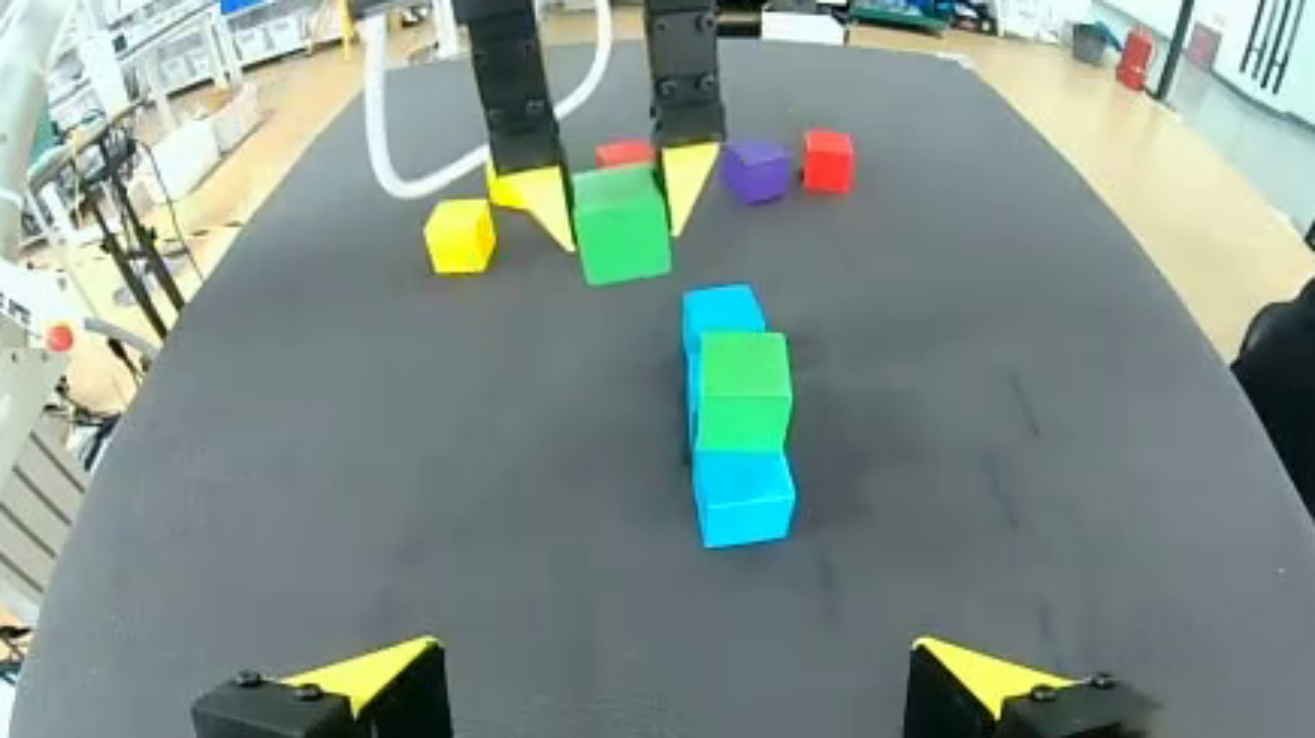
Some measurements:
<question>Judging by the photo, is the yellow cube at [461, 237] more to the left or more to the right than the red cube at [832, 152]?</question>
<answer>left</answer>
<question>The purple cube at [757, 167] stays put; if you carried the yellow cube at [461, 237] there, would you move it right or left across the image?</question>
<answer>right</answer>
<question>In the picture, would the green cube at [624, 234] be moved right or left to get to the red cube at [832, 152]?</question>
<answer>right</answer>
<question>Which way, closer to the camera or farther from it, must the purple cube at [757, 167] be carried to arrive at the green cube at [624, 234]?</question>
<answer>closer</answer>
